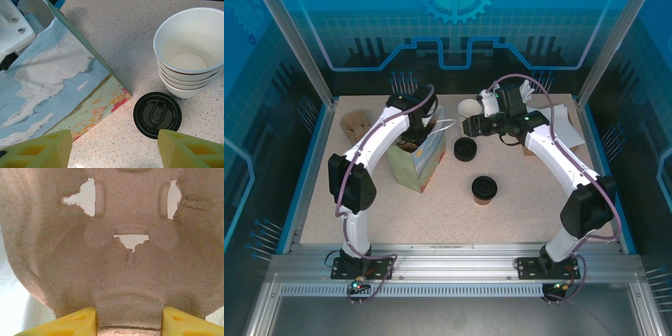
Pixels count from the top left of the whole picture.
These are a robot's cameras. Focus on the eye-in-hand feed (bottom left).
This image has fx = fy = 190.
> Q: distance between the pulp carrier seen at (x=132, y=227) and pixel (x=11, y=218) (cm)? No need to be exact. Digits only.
6
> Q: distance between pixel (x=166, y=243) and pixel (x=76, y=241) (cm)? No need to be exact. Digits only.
5
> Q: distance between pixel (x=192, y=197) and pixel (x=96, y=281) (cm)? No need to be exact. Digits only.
6
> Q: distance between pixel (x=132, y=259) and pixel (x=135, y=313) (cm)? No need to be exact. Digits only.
3
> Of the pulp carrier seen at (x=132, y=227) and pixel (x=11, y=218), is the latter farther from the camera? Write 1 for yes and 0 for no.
0
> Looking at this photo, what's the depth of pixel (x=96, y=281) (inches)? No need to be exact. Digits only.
4
